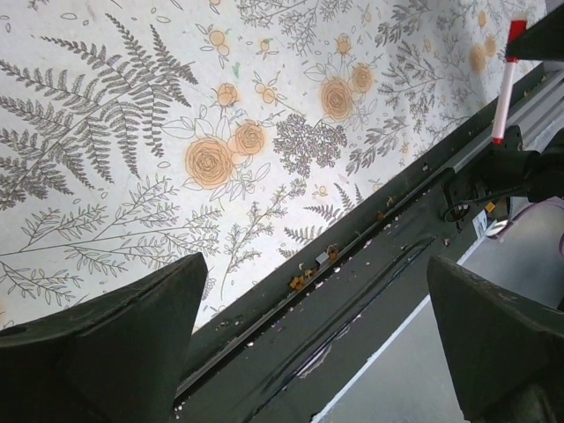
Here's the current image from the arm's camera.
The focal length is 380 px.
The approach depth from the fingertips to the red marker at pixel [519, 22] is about 25.3 cm.
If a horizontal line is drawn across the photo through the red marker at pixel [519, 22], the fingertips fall below it.
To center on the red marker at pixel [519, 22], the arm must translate right.
